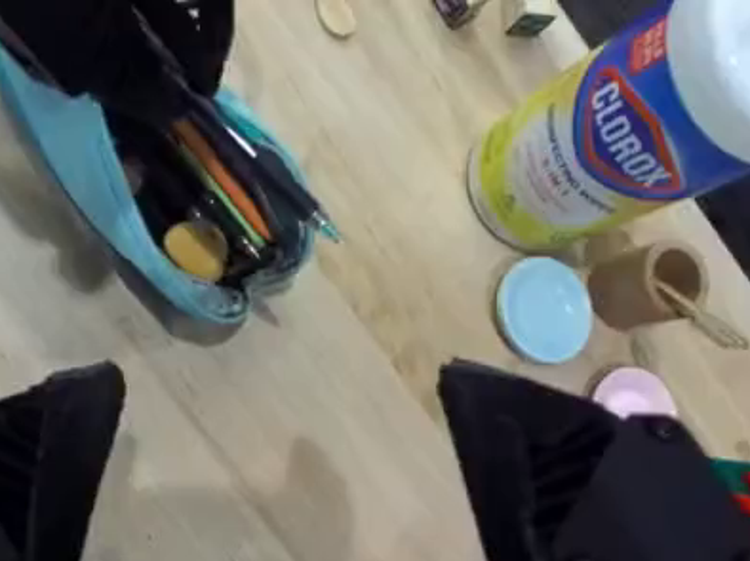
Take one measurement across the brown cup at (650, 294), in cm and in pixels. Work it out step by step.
Actual size ~ 5.5 cm
Endpoints: (638, 247), (658, 321)
Size in the image = sqrt((658 - 638)**2 + (321 - 247)**2) = 77 px
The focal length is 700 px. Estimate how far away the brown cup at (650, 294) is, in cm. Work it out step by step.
Distance from the camera = focal length * actual size / size in the image = 700 * 5.5 / 77 = 50.0 cm
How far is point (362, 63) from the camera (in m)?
0.51
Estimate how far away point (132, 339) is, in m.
0.44
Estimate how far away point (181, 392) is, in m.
0.44
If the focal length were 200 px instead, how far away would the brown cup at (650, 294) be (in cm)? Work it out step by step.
Distance from the camera = focal length * actual size / size in the image = 200 * 5.5 / 77 = 14.3 cm
